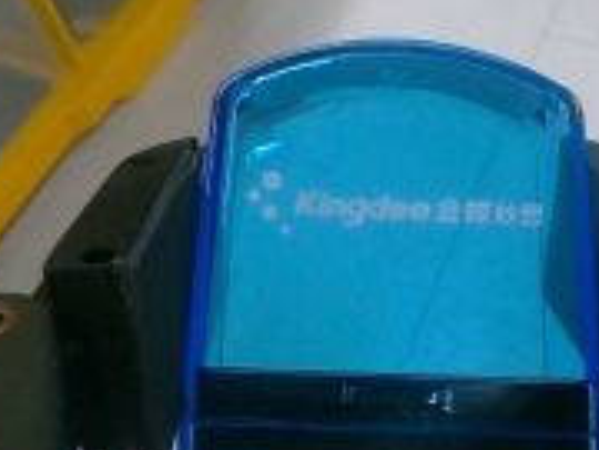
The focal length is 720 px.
Give the depth of the surface at [570, 441] relative to the camera.
Options: 2.6 centimetres | 8.5 centimetres | 4.7 centimetres | 1.4 centimetres
-> 8.5 centimetres
How far from the camera would you say the surface at [81, 145] is?
Options: 3.1 centimetres | 30.9 centimetres | 6.7 centimetres | 14.4 centimetres
-> 30.9 centimetres
Please compute the straight-line distance between the surface at [287, 265] and the surface at [570, 441].
Options: 11.9 centimetres | 8.4 centimetres | 5.9 centimetres | 4.1 centimetres
-> 4.1 centimetres
How far are the surface at [81, 145] and the surface at [111, 301] from each other?
Options: 24.6 centimetres | 44.5 centimetres
-> 24.6 centimetres
What depth does the camera see the surface at [287, 265] at?
Options: 4.2 centimetres | 6.3 centimetres | 9.4 centimetres
-> 9.4 centimetres
